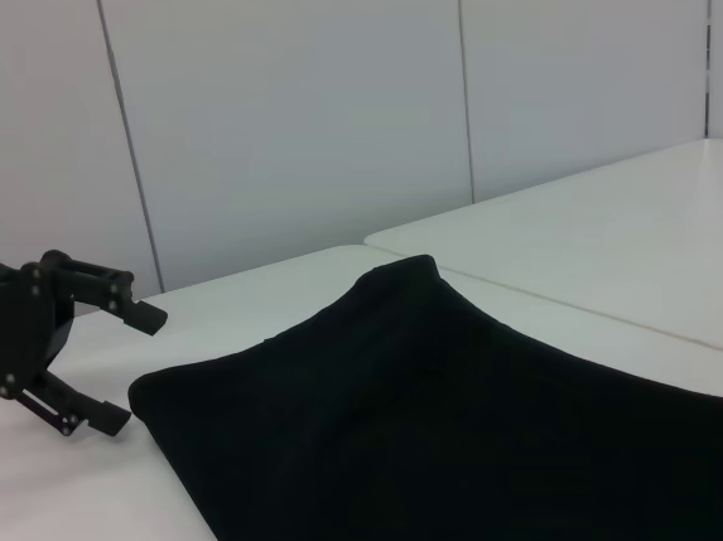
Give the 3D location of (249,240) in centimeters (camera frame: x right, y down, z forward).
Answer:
(-11.8, -3.2, 79.9)

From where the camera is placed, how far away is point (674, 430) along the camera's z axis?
380 mm

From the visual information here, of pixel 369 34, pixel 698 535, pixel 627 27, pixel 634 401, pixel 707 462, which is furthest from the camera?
pixel 627 27

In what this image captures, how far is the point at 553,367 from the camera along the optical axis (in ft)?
1.492

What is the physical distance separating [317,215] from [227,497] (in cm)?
49.0

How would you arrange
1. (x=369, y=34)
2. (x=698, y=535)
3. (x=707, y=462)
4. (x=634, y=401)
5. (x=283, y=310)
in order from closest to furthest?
(x=698, y=535) → (x=707, y=462) → (x=634, y=401) → (x=283, y=310) → (x=369, y=34)

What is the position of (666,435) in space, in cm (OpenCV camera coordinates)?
(14.9, 8.1, 37.7)

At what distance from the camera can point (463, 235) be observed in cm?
77.7

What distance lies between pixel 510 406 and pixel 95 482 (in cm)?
22.4

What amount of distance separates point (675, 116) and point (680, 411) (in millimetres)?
729

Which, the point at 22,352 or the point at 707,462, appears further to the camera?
the point at 22,352

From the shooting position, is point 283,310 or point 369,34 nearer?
point 283,310

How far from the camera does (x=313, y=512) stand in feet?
1.146

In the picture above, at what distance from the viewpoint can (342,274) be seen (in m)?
0.702

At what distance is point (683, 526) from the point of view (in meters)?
0.312

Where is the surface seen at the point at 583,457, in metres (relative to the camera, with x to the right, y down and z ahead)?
(0.106, 0.089, 0.368)

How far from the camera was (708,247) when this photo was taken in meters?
0.642

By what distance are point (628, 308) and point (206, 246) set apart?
0.424 metres

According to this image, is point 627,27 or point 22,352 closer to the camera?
point 22,352

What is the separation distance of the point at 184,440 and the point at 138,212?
0.375 m

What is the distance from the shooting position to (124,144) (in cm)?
71.8

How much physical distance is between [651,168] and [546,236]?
29.2 centimetres

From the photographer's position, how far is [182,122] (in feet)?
2.421
